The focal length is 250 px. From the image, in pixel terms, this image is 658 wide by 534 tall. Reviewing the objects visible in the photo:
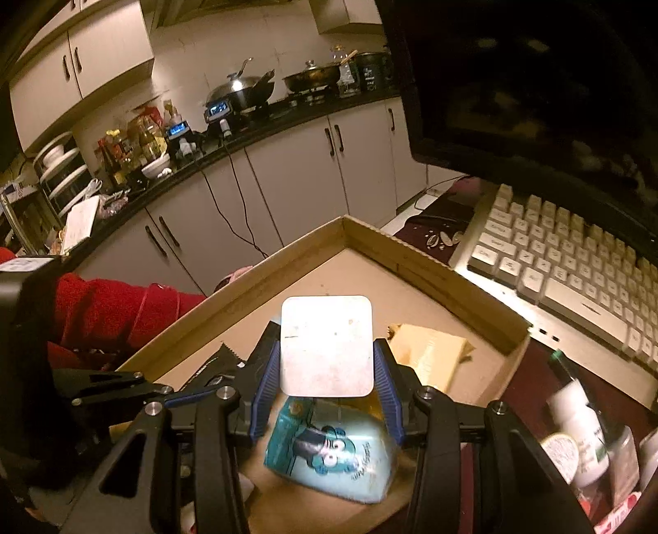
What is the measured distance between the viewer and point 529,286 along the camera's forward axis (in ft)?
0.519

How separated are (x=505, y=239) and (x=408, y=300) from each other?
0.112 metres

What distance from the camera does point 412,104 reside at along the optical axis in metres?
0.227

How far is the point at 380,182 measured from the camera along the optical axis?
1.264 m

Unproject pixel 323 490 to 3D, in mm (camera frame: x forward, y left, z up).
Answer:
(106, 2, -120)

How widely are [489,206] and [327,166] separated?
894 millimetres

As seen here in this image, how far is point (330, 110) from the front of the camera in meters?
0.877

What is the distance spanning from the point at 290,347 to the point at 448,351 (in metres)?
0.095

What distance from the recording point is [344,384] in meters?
0.107

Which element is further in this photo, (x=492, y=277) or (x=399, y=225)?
(x=399, y=225)

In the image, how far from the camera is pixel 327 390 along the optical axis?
10.7 cm

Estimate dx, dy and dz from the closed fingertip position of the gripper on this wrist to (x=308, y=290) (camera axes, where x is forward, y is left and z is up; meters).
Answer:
(0.111, 0.019, 0.025)

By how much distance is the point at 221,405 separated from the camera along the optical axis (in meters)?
0.071

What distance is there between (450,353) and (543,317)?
106mm

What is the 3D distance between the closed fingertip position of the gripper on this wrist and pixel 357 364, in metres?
0.023

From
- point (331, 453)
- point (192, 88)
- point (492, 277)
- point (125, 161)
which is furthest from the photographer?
point (192, 88)

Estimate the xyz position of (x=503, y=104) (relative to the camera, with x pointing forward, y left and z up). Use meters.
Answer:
(0.155, -0.169, 0.166)

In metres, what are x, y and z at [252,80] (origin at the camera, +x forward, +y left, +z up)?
(0.770, 0.303, 0.808)

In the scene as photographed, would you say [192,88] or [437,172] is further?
[437,172]

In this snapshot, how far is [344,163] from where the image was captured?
3.470 ft

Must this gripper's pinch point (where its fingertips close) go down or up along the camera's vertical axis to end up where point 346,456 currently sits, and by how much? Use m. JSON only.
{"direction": "down", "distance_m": 0.064}

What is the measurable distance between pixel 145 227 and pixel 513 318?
88.3 centimetres

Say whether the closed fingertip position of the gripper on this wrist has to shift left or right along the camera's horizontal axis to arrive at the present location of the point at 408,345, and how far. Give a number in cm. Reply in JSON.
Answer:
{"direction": "right", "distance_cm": 5.1}

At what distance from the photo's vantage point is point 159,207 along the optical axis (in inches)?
25.54

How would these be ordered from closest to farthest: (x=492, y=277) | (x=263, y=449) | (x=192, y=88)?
1. (x=263, y=449)
2. (x=492, y=277)
3. (x=192, y=88)

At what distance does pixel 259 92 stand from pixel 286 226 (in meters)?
0.598

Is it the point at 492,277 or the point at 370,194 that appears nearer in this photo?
the point at 492,277
